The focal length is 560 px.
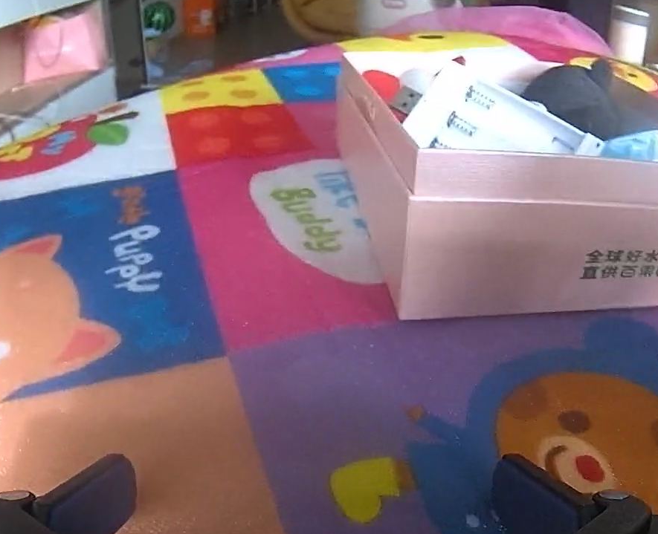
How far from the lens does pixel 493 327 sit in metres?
0.21

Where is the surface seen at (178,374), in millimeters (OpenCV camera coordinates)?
(-52, 37, 187)

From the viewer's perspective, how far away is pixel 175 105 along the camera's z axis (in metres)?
0.44

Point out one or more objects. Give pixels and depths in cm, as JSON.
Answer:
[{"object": "colourful cartoon mat", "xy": [133, 313], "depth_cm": 21.8}, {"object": "pink cardboard box", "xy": [578, 252], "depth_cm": 20.1}]

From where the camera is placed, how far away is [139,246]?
0.26 metres

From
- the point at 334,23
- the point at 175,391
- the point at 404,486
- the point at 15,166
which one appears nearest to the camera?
the point at 404,486

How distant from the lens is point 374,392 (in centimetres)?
18.0

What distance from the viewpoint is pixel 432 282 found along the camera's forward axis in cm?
20.2

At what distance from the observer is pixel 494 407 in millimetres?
175

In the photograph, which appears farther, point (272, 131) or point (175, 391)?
point (272, 131)

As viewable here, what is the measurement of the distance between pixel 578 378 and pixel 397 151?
0.11m

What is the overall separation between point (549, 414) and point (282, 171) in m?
0.22

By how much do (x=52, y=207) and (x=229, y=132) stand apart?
0.467 feet

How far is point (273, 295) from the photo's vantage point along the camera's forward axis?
228 millimetres

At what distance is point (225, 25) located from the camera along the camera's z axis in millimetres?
4170

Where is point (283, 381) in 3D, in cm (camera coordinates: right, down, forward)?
(-1.5, 3.8, 18.5)

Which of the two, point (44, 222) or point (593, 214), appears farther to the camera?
point (44, 222)

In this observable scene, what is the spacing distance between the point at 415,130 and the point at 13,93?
206.3 cm
